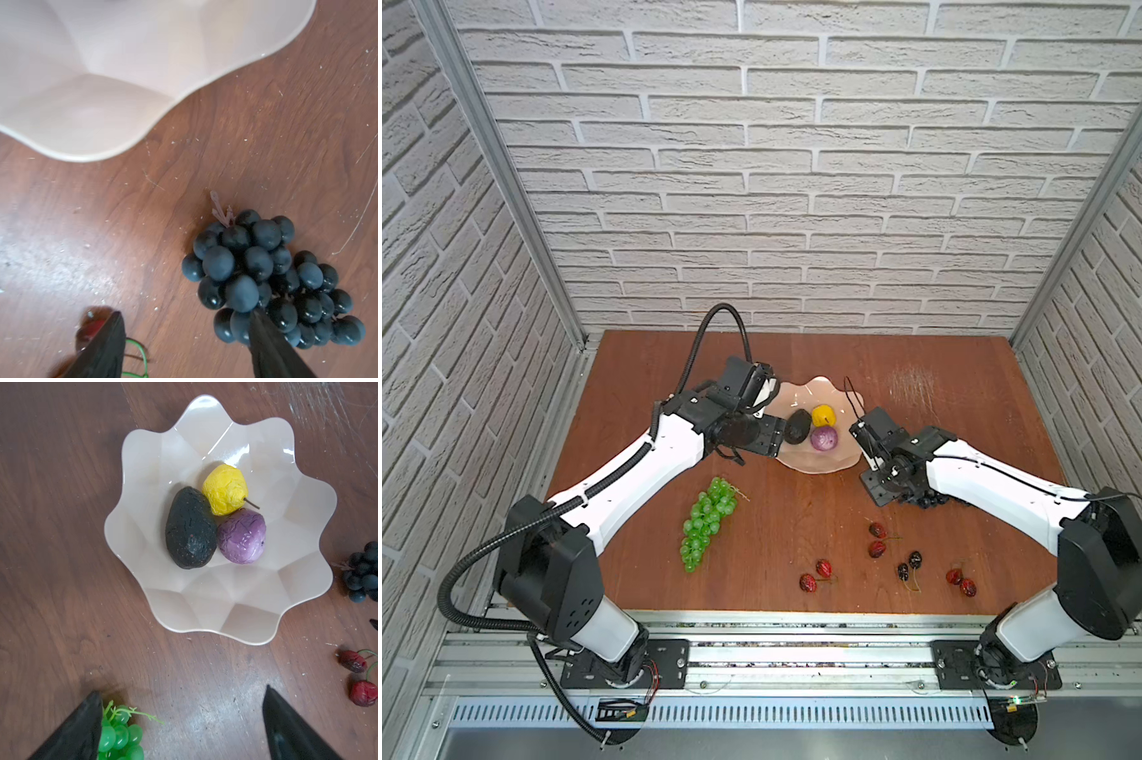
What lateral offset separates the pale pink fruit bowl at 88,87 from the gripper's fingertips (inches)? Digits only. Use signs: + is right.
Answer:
-1.7
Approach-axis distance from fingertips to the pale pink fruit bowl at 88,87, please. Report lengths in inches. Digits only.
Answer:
2.0
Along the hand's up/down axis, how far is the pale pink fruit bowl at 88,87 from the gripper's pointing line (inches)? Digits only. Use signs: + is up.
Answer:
3.3
